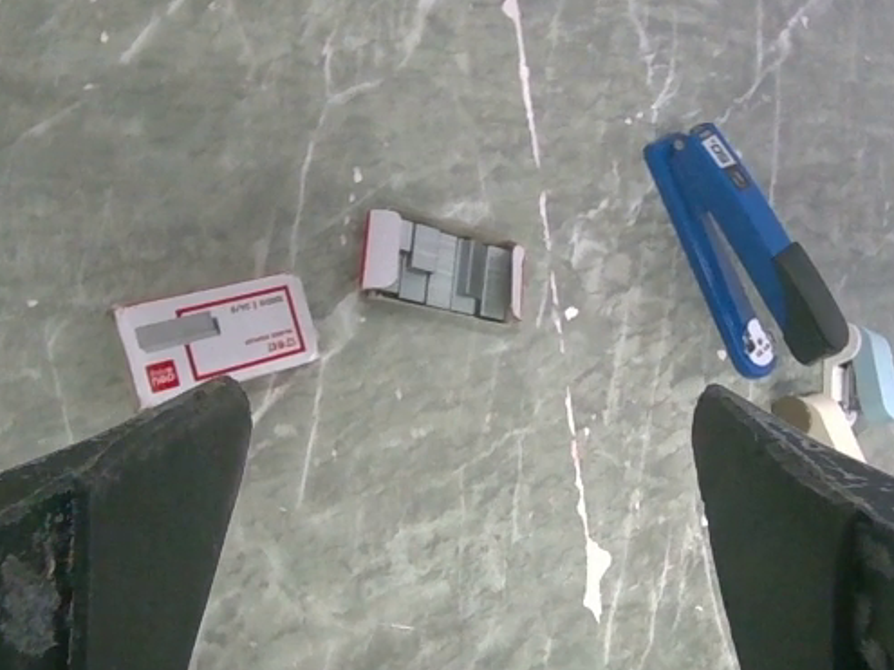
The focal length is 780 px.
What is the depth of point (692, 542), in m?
0.423
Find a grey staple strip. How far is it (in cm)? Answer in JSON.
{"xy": [194, 327], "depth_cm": 28.3}
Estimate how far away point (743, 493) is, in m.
0.117
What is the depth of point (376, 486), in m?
0.330
